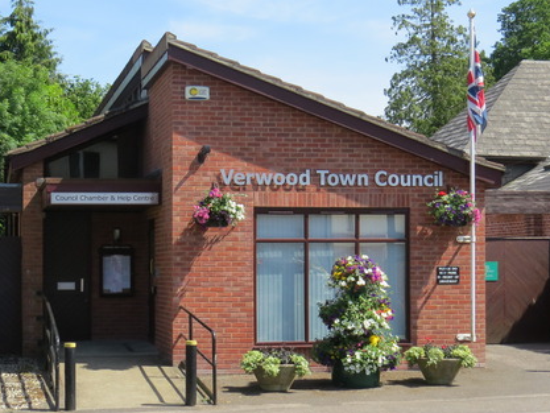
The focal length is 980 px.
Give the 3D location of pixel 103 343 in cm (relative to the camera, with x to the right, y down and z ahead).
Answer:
(-308, 247, 1778)

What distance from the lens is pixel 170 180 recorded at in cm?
1521

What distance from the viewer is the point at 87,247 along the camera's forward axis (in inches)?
718

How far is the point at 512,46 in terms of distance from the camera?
2215 inches

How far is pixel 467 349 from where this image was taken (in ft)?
47.2

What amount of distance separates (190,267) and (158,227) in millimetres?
1606

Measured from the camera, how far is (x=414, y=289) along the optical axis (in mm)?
15636

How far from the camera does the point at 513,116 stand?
92.6 feet

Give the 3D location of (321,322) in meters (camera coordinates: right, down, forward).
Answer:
(0.73, 1.84, 15.53)

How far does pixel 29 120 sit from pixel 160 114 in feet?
75.7

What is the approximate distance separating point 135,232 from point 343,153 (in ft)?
16.2

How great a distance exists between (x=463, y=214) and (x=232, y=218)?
3.61m

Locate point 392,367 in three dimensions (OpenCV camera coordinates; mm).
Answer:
(1682, 2306, 14044)

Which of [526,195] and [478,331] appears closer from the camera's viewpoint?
[478,331]

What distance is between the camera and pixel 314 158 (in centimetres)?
1551

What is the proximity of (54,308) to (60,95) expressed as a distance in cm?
3185

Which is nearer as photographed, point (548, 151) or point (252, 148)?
point (252, 148)

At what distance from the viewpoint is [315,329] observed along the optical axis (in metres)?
15.5

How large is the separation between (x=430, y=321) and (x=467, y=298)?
28.5 inches

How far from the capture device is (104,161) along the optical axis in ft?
59.6

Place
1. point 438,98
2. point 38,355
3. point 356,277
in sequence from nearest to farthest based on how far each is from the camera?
point 356,277 → point 38,355 → point 438,98

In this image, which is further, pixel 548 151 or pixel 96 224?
pixel 548 151

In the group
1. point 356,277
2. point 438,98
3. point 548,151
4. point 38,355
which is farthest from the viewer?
point 438,98
